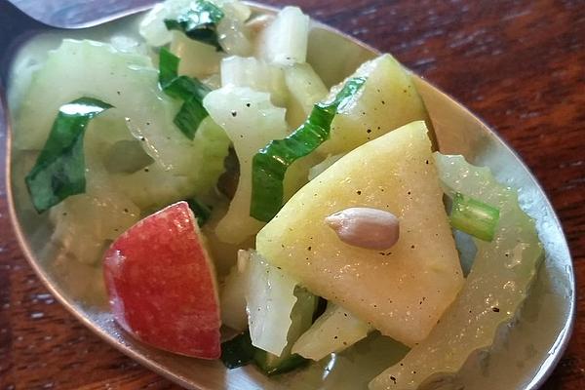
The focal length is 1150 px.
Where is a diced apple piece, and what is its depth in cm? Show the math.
Position in the image: (373, 273)
Opposite edges: (348, 154), (409, 343)
Size in the image = sqrt((409 - 348)**2 + (343 - 154)**2) = 199 px
Actual size ~ 2.4 cm
Depth = focal length * actual size / size in the image = 1150 * 2.4 / 199 = 13.9 cm
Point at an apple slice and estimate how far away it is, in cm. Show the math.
Position in the image: (166, 284)
Opposite edges: (144, 219), (189, 354)
Size in the image = sqrt((189 - 144)**2 + (354 - 219)**2) = 142 px
Actual size ~ 1.8 cm
Depth = focal length * actual size / size in the image = 1150 * 1.8 / 142 = 14.6 cm
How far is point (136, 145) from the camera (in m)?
0.163
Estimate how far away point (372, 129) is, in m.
0.152
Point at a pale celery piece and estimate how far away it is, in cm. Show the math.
Position in the image: (110, 88)
Opposite edges: (34, 76), (198, 146)
Size in the image = sqrt((198 - 34)**2 + (146 - 76)**2) = 178 px
Actual size ~ 2.5 cm
Depth = focal length * actual size / size in the image = 1150 * 2.5 / 178 = 16.2 cm
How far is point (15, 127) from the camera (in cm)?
16.3
